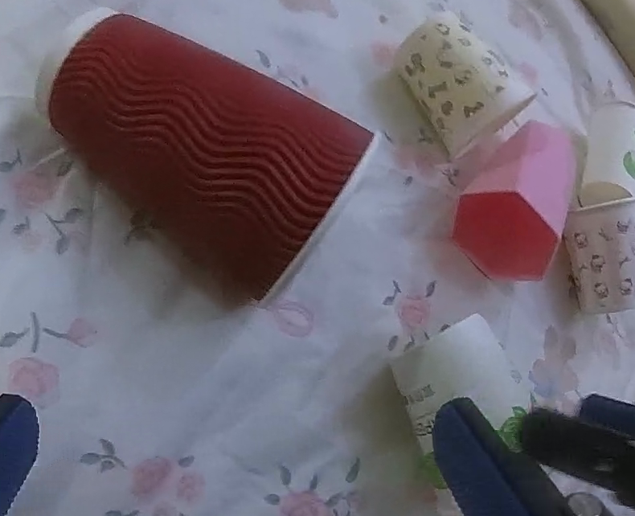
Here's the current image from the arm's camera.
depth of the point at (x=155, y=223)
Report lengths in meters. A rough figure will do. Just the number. 0.21
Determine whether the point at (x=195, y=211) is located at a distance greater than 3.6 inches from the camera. yes
